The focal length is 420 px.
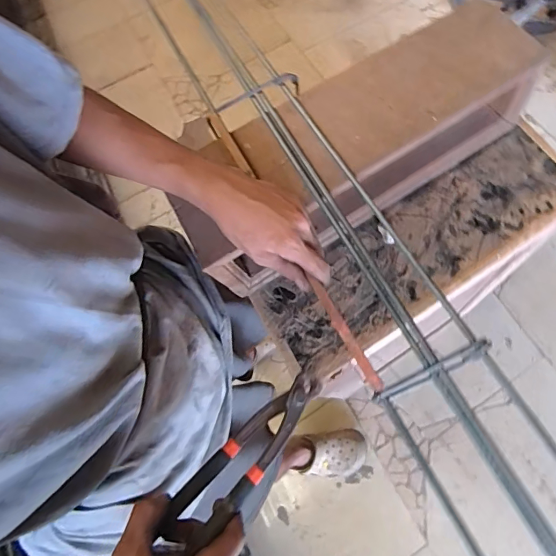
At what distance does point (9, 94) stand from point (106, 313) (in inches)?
6.90

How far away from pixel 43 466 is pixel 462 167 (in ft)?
1.842

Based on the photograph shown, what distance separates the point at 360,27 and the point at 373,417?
170.5 centimetres

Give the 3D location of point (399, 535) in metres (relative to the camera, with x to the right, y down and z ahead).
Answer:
(0.359, 0.708, 1.298)

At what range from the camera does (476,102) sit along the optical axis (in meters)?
0.438

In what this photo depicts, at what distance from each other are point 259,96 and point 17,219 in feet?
1.013

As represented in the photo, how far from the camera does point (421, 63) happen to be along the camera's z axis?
472mm

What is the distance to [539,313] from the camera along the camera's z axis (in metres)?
1.412

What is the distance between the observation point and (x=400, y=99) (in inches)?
18.20

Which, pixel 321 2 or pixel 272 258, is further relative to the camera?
pixel 321 2

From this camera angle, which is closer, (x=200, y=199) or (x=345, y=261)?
(x=200, y=199)

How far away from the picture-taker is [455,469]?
1306 millimetres

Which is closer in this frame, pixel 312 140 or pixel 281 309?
pixel 312 140

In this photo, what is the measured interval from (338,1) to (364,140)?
1909 millimetres

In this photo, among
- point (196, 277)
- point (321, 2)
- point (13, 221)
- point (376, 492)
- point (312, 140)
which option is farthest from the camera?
point (321, 2)

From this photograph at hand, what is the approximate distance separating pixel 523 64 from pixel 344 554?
52.95 inches

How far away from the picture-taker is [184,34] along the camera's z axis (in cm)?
208.0

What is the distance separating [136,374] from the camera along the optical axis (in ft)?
1.336

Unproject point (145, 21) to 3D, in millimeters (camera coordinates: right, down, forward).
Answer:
(-613, -1211, 1946)

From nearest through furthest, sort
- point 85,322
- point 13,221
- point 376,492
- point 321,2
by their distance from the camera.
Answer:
point 13,221, point 85,322, point 376,492, point 321,2

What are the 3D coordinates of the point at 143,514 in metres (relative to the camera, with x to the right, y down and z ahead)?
(-0.093, 0.168, 0.370)

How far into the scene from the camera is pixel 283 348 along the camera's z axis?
57.1 centimetres

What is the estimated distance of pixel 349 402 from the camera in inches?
54.91
